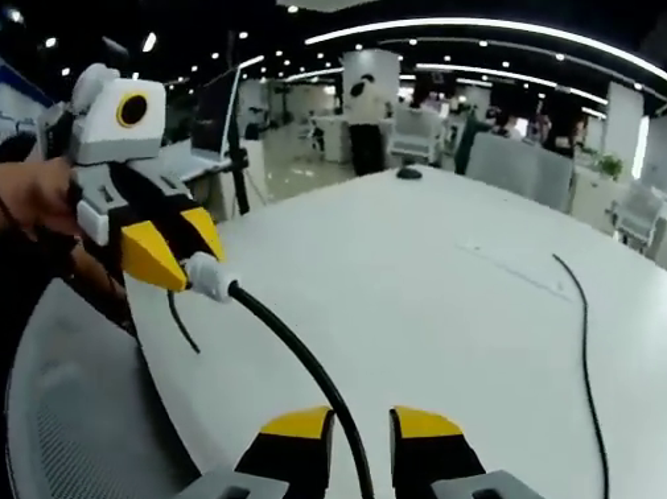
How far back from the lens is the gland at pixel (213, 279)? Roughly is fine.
12 cm
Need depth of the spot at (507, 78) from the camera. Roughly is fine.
396 cm
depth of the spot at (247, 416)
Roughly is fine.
24 cm
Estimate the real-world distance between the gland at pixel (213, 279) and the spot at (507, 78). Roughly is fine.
622 cm
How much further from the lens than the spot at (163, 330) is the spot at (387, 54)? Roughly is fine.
429 cm
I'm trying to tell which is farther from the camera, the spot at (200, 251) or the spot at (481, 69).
The spot at (481, 69)
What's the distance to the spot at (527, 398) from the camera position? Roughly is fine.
24 cm
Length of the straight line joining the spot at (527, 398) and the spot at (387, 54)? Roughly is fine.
614 cm
